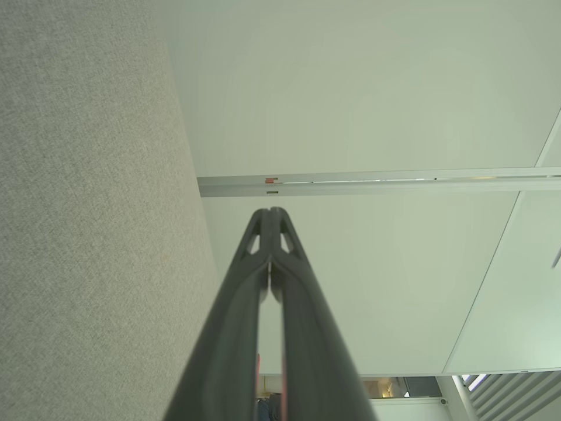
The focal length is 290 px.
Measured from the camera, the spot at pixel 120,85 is 24.7 cm away.
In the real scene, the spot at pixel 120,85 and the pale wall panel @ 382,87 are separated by 59.3 cm, point to point.
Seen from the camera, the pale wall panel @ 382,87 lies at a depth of 66.4 cm.
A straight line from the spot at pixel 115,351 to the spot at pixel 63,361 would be 5.9 cm long.
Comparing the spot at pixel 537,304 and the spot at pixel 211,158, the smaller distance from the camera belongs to the spot at pixel 211,158.
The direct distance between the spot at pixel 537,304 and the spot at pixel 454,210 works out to 57.3 cm.
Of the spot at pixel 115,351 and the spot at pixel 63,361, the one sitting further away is the spot at pixel 115,351.
